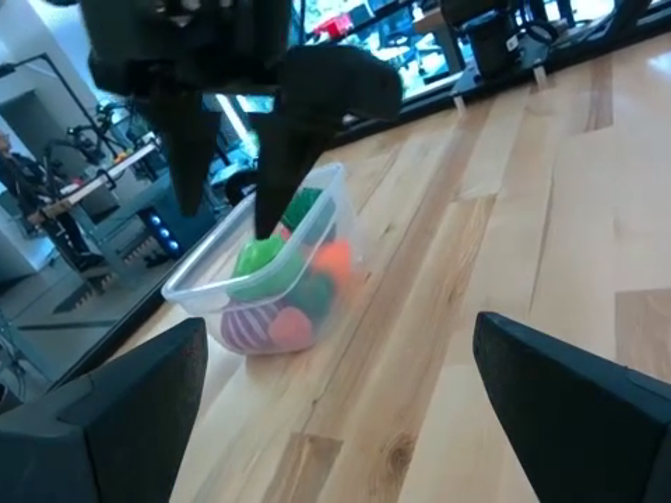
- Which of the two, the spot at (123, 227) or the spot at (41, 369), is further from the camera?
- The spot at (123, 227).
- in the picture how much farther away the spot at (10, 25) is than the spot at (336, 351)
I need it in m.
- About 3.7 meters.
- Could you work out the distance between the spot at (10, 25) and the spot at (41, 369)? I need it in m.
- About 3.4 meters.
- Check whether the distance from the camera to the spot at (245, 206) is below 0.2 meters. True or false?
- False.
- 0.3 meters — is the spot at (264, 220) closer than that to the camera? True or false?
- True.
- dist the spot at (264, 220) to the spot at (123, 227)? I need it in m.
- About 3.8 meters.
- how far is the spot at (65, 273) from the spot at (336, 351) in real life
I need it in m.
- About 4.9 meters.
